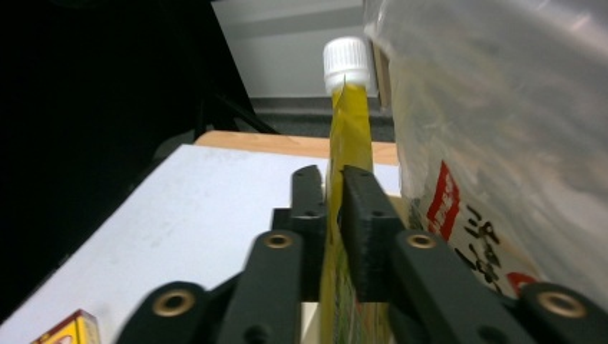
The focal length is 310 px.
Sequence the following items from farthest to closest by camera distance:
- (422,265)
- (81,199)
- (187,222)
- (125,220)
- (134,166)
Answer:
(134,166) → (81,199) → (125,220) → (187,222) → (422,265)

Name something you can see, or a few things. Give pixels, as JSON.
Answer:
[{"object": "yellow pouch", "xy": [346, 144]}]

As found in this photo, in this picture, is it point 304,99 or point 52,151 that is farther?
point 304,99

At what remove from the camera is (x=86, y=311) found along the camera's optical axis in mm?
323

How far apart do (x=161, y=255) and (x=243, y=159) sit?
0.562 feet

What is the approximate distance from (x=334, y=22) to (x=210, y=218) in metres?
1.144

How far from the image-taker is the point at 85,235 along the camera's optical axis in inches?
52.55

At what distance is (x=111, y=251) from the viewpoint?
402 millimetres

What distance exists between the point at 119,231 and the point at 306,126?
1.217 m

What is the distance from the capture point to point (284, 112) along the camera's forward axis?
1723 mm

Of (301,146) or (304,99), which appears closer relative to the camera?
(301,146)

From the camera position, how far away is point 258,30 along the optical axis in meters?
1.424

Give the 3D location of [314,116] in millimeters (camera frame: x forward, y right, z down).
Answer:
(1615, 64, -290)

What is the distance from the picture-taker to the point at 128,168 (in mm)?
1449

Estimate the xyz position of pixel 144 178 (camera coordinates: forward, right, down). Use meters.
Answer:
(1.554, -0.794, 0.029)

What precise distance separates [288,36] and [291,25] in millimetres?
56

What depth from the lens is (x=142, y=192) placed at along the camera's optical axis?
47.5 cm

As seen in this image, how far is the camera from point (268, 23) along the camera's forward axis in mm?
1378
